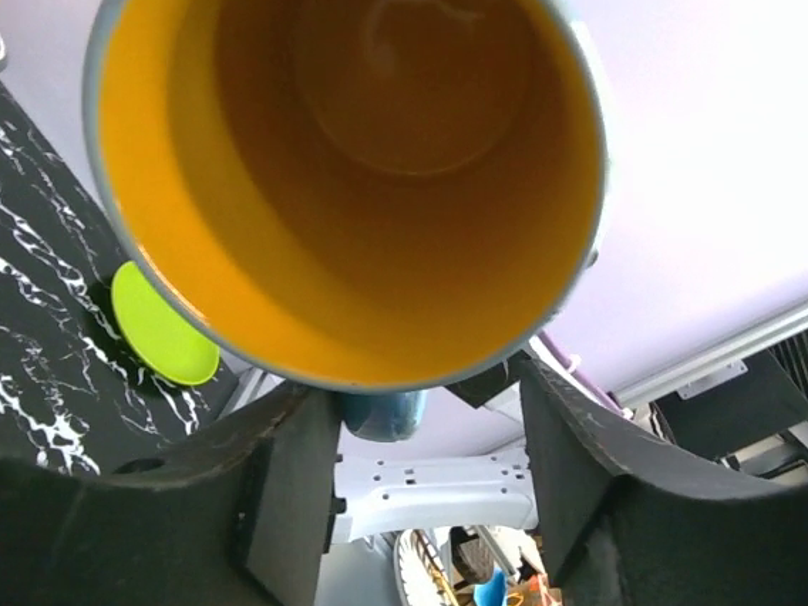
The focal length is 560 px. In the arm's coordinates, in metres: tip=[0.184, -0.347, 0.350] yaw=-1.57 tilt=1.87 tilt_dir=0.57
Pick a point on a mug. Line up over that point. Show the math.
Mug: at (349, 145)
Going straight down, the gripper lands: left of the image
Offset right in the image ≈ -0.063 m (measured parallel to the ground, though from here the point appears right of the landing spot)
Offset up in the image ≈ 0.016 m
Image right, in the arm's axes = (cos(yaw), sin(yaw)) = (cos(-1.57), sin(-1.57)) = (0.001, -1.000)
Image up, in the arm's axes = (-sin(yaw), cos(yaw)) = (1.000, 0.001)
Move = offset right × image right + offset up × image up = -0.063 × (0.001, -1.000) + 0.016 × (1.000, 0.001) = (0.016, 0.063) m
Target = tip + move = (0.184, -0.347) + (0.016, 0.063) = (0.200, -0.284) m
Distance to move = √(0.016² + 0.063²) = 0.065 m
Lined up already (within 0.02 m)? 0.065 ≥ 0.02, so no
